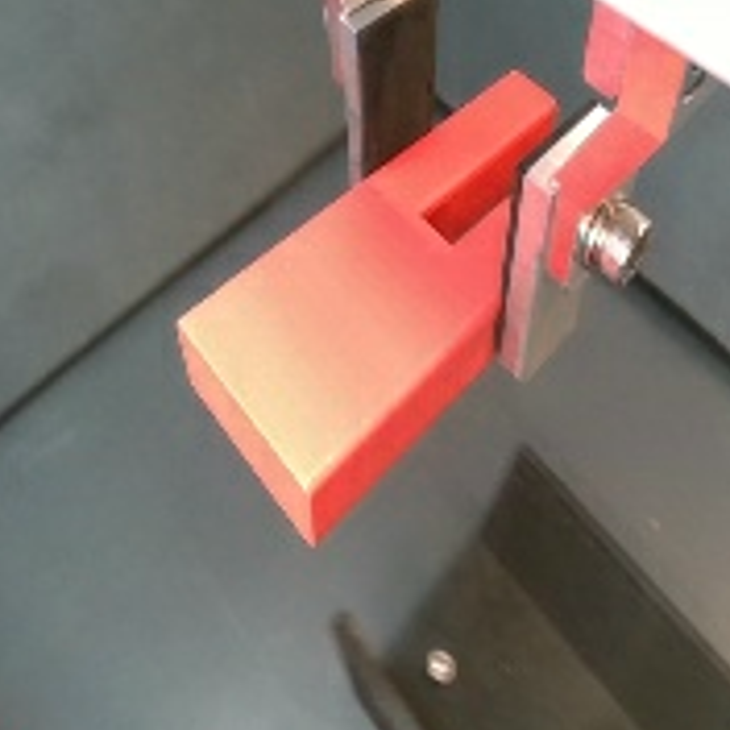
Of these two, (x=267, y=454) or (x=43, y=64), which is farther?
(x=43, y=64)

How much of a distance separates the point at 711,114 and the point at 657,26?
0.30m

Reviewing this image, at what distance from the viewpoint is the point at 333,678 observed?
285 millimetres

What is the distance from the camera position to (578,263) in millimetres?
112

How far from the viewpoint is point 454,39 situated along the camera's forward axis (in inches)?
16.51

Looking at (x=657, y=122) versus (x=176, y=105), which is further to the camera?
(x=176, y=105)

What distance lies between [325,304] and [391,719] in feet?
0.44

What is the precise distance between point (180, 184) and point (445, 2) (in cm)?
19.1

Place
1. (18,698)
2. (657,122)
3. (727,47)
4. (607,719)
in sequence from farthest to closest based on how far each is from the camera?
1. (18,698)
2. (607,719)
3. (657,122)
4. (727,47)

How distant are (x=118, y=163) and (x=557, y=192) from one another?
318 mm

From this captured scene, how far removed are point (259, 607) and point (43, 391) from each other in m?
0.16

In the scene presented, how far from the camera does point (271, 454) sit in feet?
0.38

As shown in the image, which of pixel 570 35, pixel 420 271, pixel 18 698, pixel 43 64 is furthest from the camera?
pixel 570 35

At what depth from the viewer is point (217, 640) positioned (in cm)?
29.8

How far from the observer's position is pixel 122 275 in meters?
0.37

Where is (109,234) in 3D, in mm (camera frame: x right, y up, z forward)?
(-140, 54, 370)

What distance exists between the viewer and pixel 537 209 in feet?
0.36

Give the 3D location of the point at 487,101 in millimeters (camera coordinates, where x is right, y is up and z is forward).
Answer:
(31, 50, 165)

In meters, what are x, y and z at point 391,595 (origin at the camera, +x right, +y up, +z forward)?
(0.013, -0.080, 0.298)

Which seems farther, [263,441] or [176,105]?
[176,105]

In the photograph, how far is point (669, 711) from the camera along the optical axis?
24.6 centimetres

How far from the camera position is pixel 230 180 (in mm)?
395

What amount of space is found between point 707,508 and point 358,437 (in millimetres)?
252
